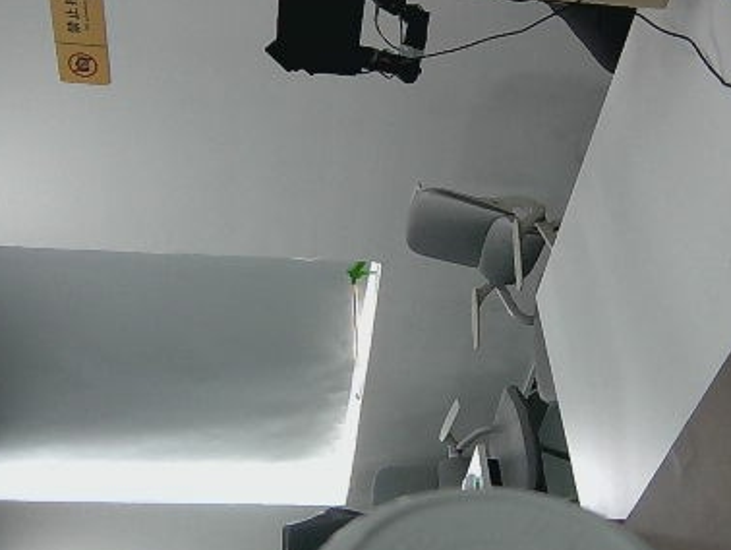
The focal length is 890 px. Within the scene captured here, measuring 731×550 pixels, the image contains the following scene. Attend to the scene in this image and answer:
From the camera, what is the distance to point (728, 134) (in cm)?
104.1

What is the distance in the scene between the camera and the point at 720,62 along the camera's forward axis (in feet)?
3.496

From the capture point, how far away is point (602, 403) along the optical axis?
1425 mm

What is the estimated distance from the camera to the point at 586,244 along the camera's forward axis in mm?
1522

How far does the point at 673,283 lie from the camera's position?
1.182m

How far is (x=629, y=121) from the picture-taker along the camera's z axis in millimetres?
1350

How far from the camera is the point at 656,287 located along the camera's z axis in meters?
1.238

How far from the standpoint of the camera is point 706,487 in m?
0.869
